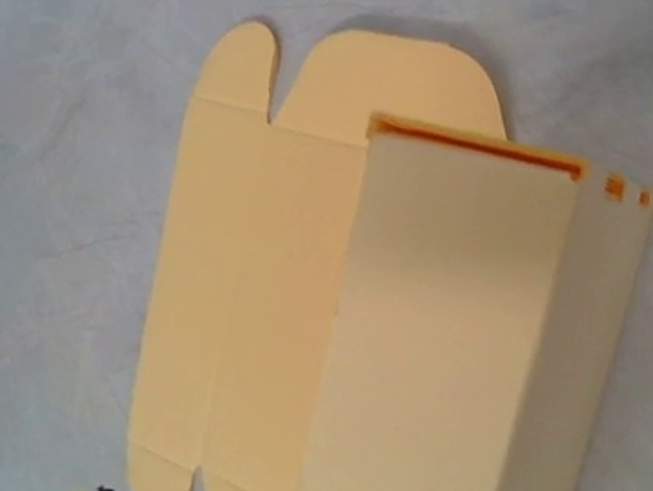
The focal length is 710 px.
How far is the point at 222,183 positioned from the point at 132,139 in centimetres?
5.3

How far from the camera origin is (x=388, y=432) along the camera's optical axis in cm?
14.3

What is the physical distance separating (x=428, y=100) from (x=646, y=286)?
0.093 meters

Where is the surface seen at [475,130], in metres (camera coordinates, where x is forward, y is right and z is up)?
(0.226, 0.048, 0.037)

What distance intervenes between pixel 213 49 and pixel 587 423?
197 mm

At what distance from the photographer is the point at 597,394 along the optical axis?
0.656ft

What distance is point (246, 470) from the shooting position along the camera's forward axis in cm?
27.9

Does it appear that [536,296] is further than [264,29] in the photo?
No

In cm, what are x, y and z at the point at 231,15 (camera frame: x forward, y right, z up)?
(28.2, -3.6, 8.9)

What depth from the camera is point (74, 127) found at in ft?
1.084

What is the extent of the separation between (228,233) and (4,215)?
13.9 centimetres

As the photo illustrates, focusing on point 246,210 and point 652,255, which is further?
point 246,210

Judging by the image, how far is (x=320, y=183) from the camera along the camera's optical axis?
0.260 meters

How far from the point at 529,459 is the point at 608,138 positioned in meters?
0.105

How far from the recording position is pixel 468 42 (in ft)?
0.750

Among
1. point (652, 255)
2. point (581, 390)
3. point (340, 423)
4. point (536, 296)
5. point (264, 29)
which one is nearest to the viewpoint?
point (536, 296)

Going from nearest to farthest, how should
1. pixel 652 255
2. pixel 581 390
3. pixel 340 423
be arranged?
1. pixel 340 423
2. pixel 581 390
3. pixel 652 255

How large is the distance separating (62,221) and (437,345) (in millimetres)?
245

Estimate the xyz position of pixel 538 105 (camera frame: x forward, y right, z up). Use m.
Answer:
(0.216, 0.066, 0.043)

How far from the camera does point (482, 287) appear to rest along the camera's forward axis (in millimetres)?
132

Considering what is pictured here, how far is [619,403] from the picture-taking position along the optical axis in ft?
0.664

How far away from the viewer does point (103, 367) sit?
321 mm
